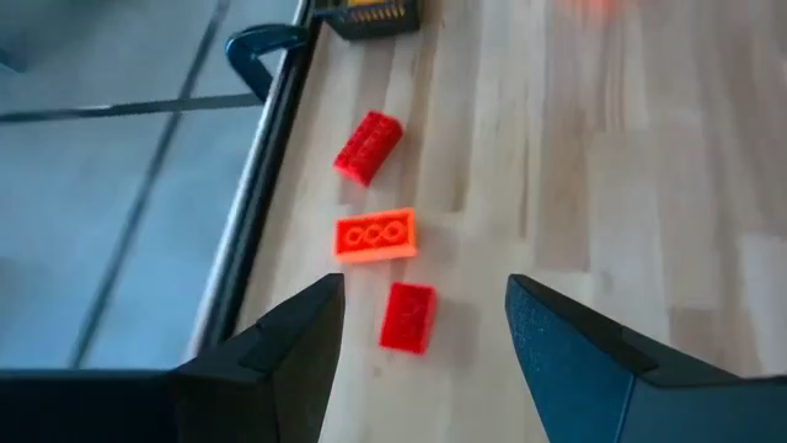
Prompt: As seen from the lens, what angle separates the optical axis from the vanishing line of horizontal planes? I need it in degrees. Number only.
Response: 61

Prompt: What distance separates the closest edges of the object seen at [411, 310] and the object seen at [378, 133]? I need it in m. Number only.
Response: 0.10

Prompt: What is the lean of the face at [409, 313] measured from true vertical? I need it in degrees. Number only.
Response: 83

